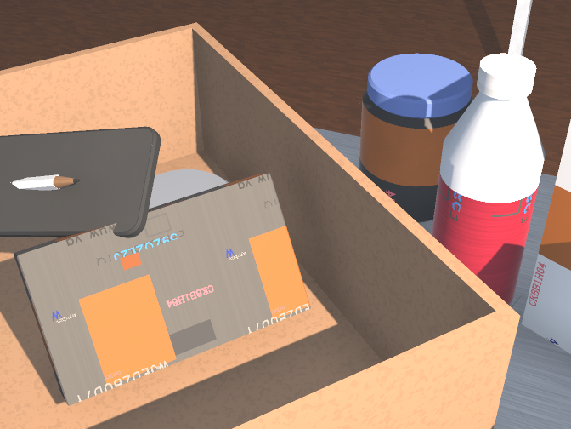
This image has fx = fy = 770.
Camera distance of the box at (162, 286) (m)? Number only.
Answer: 0.464
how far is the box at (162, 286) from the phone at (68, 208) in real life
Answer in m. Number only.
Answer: 0.076
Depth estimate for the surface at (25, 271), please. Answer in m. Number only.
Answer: 0.434
